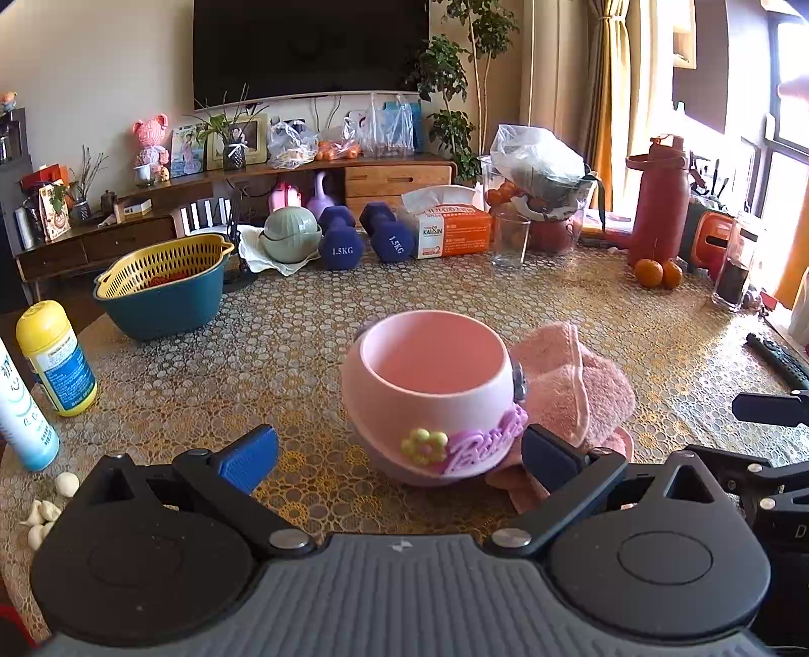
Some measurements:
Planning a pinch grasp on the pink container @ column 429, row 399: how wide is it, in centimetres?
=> About 8.9 cm
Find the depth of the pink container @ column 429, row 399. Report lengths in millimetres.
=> About 175 mm
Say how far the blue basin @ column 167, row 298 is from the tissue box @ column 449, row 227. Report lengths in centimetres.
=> About 39.7 cm
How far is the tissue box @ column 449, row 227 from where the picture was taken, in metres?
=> About 0.546 m
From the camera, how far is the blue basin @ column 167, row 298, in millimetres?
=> About 336 mm
